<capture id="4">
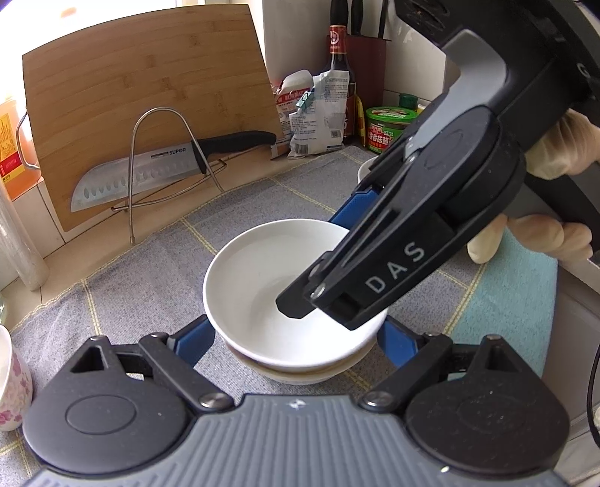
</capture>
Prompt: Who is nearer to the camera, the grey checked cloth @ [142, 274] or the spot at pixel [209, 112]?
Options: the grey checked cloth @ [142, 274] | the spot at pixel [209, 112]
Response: the grey checked cloth @ [142, 274]

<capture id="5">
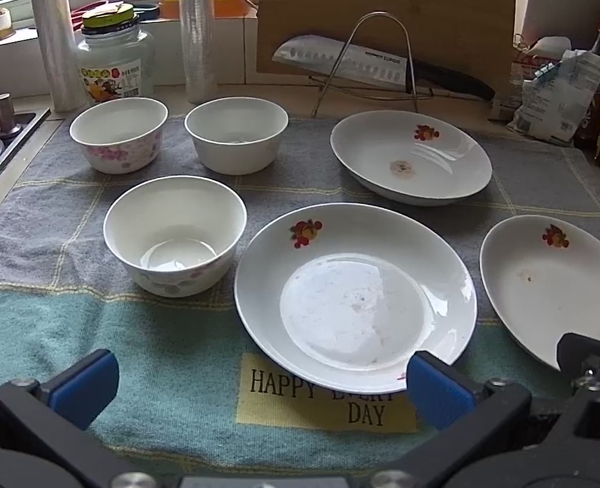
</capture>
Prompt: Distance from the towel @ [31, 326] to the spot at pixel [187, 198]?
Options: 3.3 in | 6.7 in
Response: 6.7 in

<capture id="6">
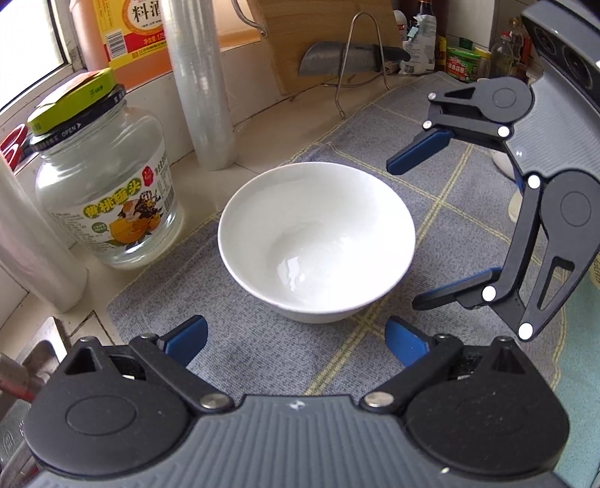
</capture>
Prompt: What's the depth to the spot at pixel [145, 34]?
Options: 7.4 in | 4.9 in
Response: 7.4 in

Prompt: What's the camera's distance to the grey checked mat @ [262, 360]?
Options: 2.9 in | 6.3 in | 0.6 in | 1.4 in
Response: 6.3 in

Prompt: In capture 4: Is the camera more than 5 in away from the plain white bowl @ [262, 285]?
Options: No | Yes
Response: Yes

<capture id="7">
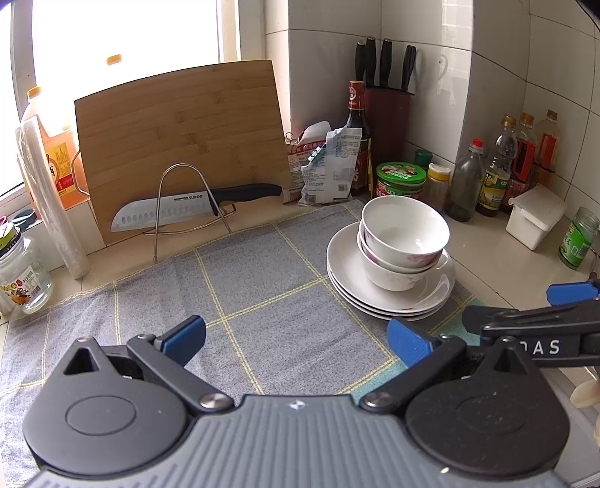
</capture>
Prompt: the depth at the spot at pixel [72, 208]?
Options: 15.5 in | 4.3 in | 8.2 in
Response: 15.5 in

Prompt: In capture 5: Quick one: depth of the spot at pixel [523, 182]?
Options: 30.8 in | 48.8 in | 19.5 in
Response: 19.5 in

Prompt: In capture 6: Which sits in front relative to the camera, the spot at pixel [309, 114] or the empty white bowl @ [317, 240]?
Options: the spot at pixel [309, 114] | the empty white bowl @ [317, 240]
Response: the empty white bowl @ [317, 240]

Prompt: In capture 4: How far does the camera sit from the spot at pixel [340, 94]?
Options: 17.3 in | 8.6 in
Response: 17.3 in

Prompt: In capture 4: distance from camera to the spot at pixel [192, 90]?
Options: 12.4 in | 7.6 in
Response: 12.4 in

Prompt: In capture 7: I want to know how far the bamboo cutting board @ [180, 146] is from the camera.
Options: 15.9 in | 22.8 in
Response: 15.9 in

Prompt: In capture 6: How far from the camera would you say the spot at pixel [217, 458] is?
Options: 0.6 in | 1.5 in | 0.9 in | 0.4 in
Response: 1.5 in

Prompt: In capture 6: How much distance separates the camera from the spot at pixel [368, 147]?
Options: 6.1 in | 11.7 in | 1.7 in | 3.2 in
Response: 11.7 in

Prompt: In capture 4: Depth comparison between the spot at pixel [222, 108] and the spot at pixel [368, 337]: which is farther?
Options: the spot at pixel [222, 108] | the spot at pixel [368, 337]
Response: the spot at pixel [222, 108]

